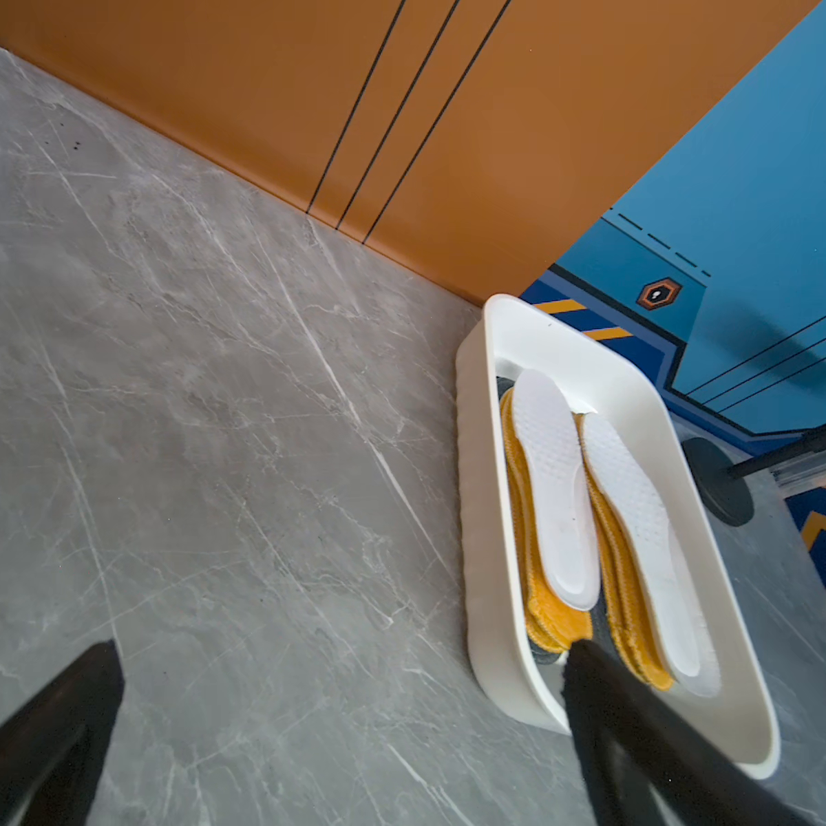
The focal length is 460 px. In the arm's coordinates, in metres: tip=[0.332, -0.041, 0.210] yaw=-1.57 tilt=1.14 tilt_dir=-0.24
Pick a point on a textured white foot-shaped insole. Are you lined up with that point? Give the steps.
Textured white foot-shaped insole: pixel (542, 414)
Going straight down, the gripper lands at: (171, 723)
Offset right in the picture ~ 0.277 m
Offset up in the picture ~ 0.232 m
Picture right, in the arm's axes = (cos(yaw), sin(yaw)) = (cos(-1.57), sin(-1.57)) = (0.001, -1.000)
Picture up, in the arm's axes = (-sin(yaw), cos(yaw)) = (1.000, 0.001)
Move = offset right * picture right + offset up * picture up = 0.277 * (0.001, -1.000) + 0.232 * (1.000, 0.001) = (0.232, -0.277) m
New position = tip + move = (0.332, -0.041) + (0.232, -0.277) = (0.564, -0.318) m
Length of the move = sqrt(0.232**2 + (-0.277)**2) = 0.361 m
Lined up (within 0.02 m)? 0.361 >= 0.02, so no
